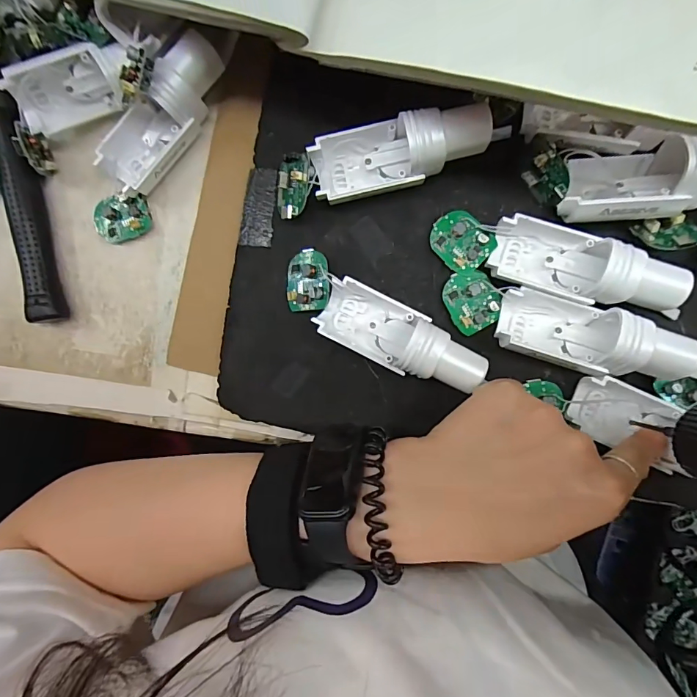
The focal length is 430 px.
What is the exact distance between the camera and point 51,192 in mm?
273

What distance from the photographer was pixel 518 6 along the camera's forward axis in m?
0.161

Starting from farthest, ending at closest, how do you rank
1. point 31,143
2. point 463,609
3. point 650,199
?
1. point 31,143
2. point 650,199
3. point 463,609

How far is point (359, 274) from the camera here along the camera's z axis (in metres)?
0.254

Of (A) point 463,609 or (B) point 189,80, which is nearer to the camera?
(A) point 463,609

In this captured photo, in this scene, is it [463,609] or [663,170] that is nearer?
[463,609]

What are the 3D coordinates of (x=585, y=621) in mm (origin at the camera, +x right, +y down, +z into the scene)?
(120, 139, 220)

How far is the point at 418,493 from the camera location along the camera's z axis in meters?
0.184

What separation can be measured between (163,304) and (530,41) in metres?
0.231

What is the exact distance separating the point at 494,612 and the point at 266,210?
23.8 centimetres

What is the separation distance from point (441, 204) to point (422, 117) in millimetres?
52

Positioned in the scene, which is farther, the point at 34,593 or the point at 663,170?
the point at 663,170

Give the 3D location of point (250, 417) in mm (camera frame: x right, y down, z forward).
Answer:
(-59, 41, 260)

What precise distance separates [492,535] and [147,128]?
28.3 cm

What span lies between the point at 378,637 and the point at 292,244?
0.659ft

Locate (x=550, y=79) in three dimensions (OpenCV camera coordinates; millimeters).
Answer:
(77, -103, 166)

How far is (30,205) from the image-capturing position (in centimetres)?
26.5

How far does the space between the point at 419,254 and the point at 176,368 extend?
165mm

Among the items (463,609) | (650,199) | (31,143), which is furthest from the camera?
(31,143)

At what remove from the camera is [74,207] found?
27.6 cm

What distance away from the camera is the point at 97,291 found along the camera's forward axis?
0.905ft

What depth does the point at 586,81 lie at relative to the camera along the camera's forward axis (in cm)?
16.4

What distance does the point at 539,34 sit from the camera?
0.162m
